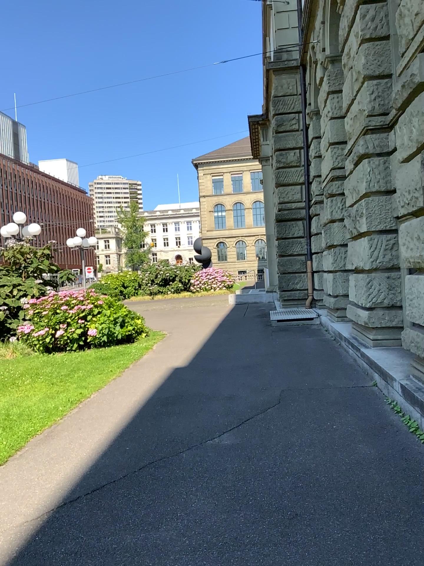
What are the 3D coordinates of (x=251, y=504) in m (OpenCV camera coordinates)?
(0.25, 1.42, 2.95)

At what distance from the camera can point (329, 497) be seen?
296cm

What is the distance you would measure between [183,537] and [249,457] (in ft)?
3.66

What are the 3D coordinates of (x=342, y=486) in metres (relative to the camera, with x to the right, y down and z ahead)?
(0.86, 1.37, 3.09)

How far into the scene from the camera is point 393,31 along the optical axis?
4742 mm

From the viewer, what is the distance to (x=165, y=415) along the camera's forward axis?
480 cm

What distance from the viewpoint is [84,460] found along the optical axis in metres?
3.84

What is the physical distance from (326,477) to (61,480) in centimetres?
192

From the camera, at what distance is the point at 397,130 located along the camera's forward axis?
452 cm

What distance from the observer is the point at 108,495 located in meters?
3.20

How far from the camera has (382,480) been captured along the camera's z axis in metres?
3.14

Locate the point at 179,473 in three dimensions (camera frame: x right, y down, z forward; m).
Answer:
(-0.24, 1.44, 3.47)

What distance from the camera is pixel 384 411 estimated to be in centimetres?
446

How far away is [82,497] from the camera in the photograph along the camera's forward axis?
320 centimetres
